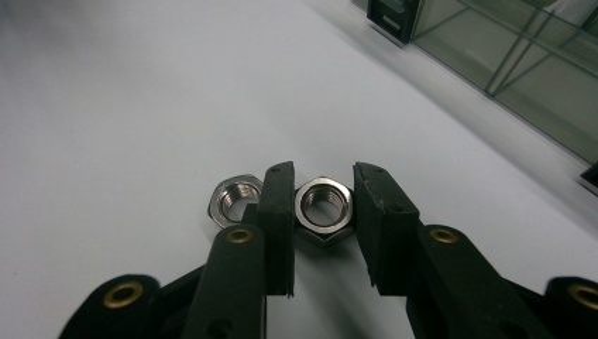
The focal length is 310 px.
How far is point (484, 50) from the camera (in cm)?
12.5
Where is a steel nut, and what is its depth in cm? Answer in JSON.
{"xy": [326, 216], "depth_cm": 10.2}
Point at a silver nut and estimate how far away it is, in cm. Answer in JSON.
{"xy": [240, 188], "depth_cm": 9.9}
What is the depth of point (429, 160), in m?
0.122
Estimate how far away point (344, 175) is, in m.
0.121
